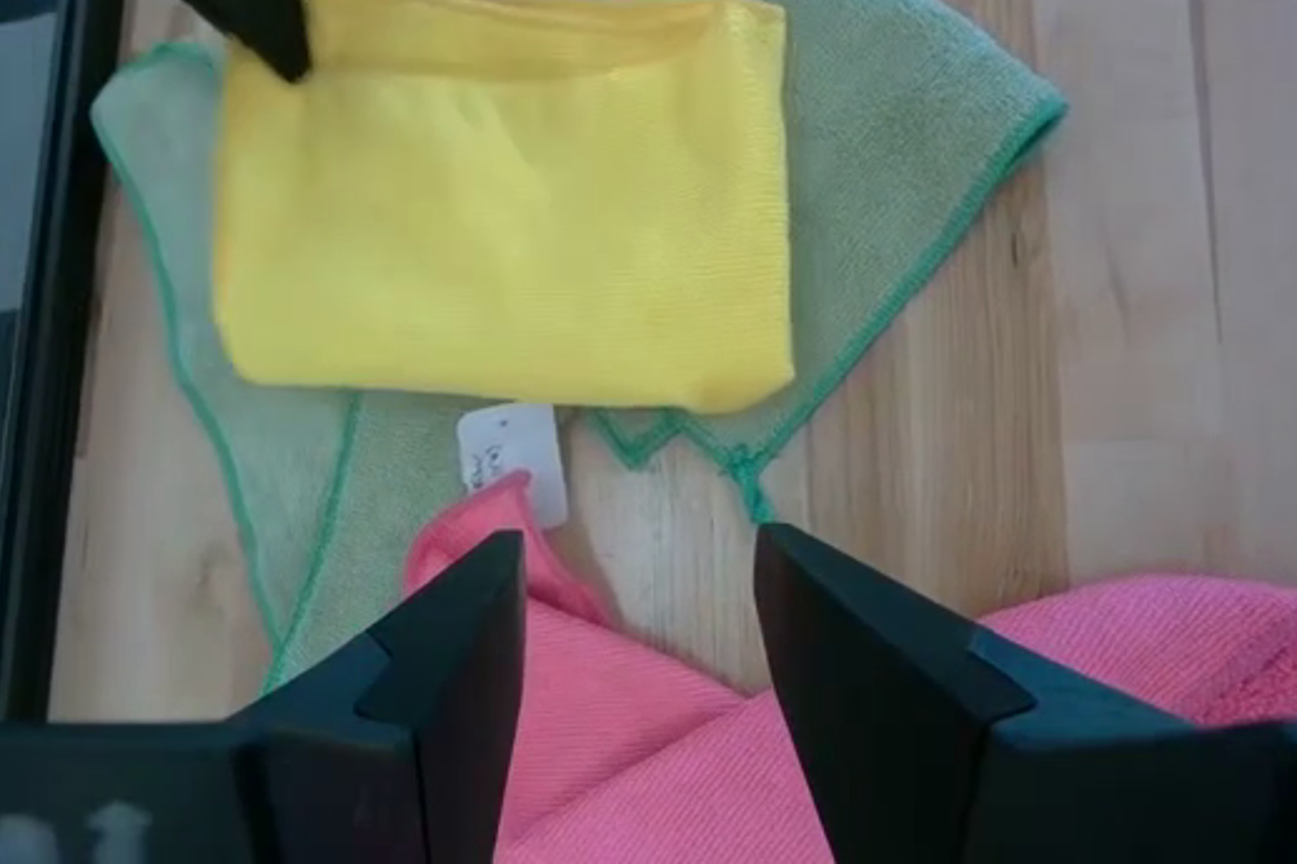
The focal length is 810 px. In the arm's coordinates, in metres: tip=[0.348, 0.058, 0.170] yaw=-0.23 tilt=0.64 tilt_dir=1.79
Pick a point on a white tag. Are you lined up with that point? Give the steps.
White tag: pixel (512, 429)
Going straight down, the gripper lands at: (754, 586)
Gap right in the image ≈ -0.081 m
Gap up in the image ≈ 0.056 m
Image right, in the arm's axes = (cos(yaw), sin(yaw)) = (cos(-0.23), sin(-0.23)) = (0.974, -0.228)
Image up, in the arm's axes = (-sin(yaw), cos(yaw)) = (0.228, 0.974)
Move = gap right × image right + gap up × image up = -0.081 × (0.974, -0.228) + 0.056 × (0.228, 0.974) = (-0.066, 0.073) m
New position = tip + move = (0.348, 0.058) + (-0.066, 0.073) = (0.282, 0.131) m
Length of the move = √((-0.066)² + 0.073²) = 0.098 m
Lined up (within 0.02 m)? 0.098 ≥ 0.02, so no
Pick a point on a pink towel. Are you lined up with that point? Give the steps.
Pink towel: pixel (657, 777)
Going straight down, the gripper lands at: (754, 586)
Gap right in the image ≈ -0.035 m
Gap up in the image ≈ -0.063 m
Image right, in the arm's axes = (cos(yaw), sin(yaw)) = (cos(-0.23), sin(-0.23)) = (0.974, -0.228)
Image up, in the arm's axes = (-sin(yaw), cos(yaw)) = (0.228, 0.974)
Move = gap right × image right + gap up × image up = -0.035 × (0.974, -0.228) + (-0.063) × (0.228, 0.974) = (-0.048, -0.053) m
New position = tip + move = (0.348, 0.058) + (-0.048, -0.053) = (0.300, 0.005) m
Length of the move = √((-0.048)² + (-0.053)²) = 0.072 m
Lined up (within 0.02 m)? 0.072 ≥ 0.02, so no
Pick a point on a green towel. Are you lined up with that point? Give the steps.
Green towel: pixel (922, 111)
Going straight down, the gripper lands at: (754, 586)
Gap right in the image ≈ 0.065 m
Gap up in the image ≈ 0.153 m
Image right, in the arm's axes = (cos(yaw), sin(yaw)) = (cos(-0.23), sin(-0.23)) = (0.974, -0.228)
Image up, in the arm's axes = (-sin(yaw), cos(yaw)) = (0.228, 0.974)
Move = gap right × image right + gap up × image up = 0.065 × (0.974, -0.228) + 0.153 × (0.228, 0.974) = (0.098, 0.134) m
New position = tip + move = (0.348, 0.058) + (0.098, 0.134) = (0.446, 0.192) m
Length of the move = √(0.098² + 0.134²) = 0.166 m
Lined up (within 0.02 m)? 0.166 ≥ 0.02, so no
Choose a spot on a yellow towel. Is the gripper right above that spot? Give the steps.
Yellow towel: pixel (499, 199)
Going straight down, the gripper lands at: (754, 586)
Gap right in the image ≈ -0.076 m
Gap up in the image ≈ 0.133 m
Image right, in the arm's axes = (cos(yaw), sin(yaw)) = (cos(-0.23), sin(-0.23)) = (0.974, -0.228)
Image up, in the arm's axes = (-sin(yaw), cos(yaw)) = (0.228, 0.974)
Move = gap right × image right + gap up × image up = -0.076 × (0.974, -0.228) + 0.133 × (0.228, 0.974) = (-0.044, 0.147) m
New position = tip + move = (0.348, 0.058) + (-0.044, 0.147) = (0.304, 0.205) m
Length of the move = √((-0.044)² + 0.147²) = 0.153 m
Lined up (within 0.02 m)? 0.153 ≥ 0.02, so no
